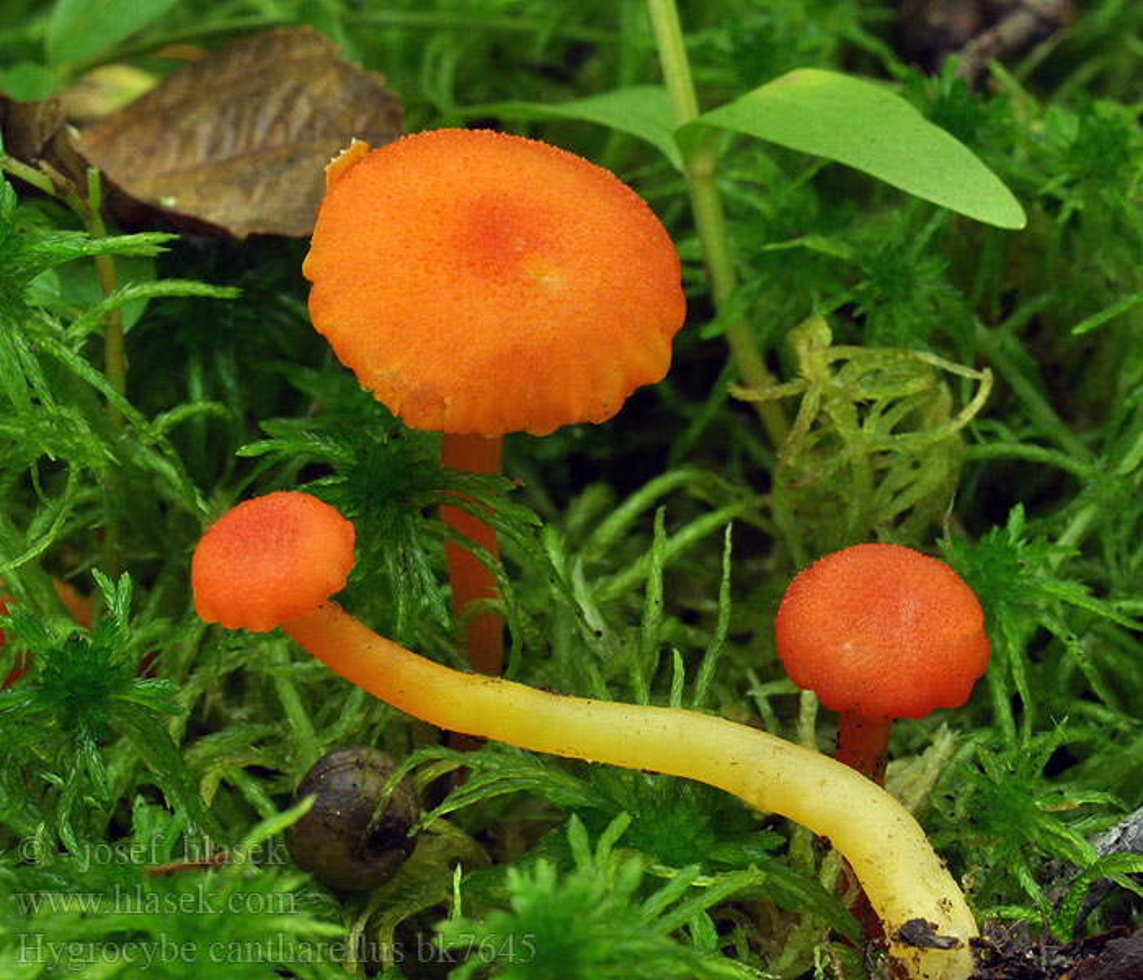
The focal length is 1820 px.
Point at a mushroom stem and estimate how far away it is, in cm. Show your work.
Pixel: (464, 559)
Edge pixels: (466, 435), (482, 672)
Span in pixels = sqrt((482 - 466)**2 + (672 - 435)**2) = 238 px
Actual span ~ 1.6 cm
Depth = focal length * actual span / span in pixels = 1820 * 1.6 / 238 = 12.2 cm
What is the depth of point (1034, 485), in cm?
14.6
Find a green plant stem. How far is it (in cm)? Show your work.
Pixel: (106, 285)
Edge pixels: (90, 167), (120, 428)
Span in pixels = sqrt((120 - 90)**2 + (428 - 167)**2) = 263 px
Actual span ~ 1.9 cm
Depth = focal length * actual span / span in pixels = 1820 * 1.9 / 263 = 13.1 cm
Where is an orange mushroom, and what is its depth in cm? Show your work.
Pixel: (489, 301)
Edge pixels: (444, 129), (498, 668)
Span in pixels = sqrt((498 - 444)**2 + (668 - 129)**2) = 542 px
Actual span ~ 3.2 cm
Depth = focal length * actual span / span in pixels = 1820 * 3.2 / 542 = 10.7 cm
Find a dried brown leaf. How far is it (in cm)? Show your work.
Pixel: (245, 133)
Edge pixels: (102, 169), (395, 97)
Span in pixels = sqrt((395 - 102)**2 + (169 - 97)**2) = 302 px
Actual span ~ 2.5 cm
Depth = focal length * actual span / span in pixels = 1820 * 2.5 / 302 = 15.1 cm
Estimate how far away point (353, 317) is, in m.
0.108
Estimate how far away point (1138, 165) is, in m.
0.144
